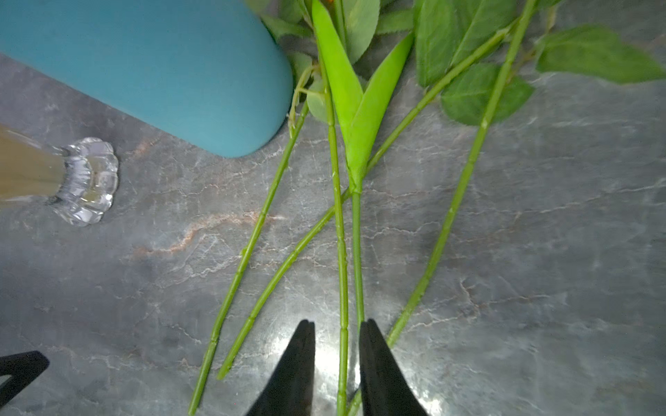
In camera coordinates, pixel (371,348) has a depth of 7.7 centimeters.
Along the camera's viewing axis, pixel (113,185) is 24.4 centimeters out.
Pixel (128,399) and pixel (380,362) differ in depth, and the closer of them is pixel (380,362).
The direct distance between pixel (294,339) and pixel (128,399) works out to 24.5 centimeters.
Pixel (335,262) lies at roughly 16.3 centimeters from the camera.
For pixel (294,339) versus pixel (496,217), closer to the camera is pixel (294,339).
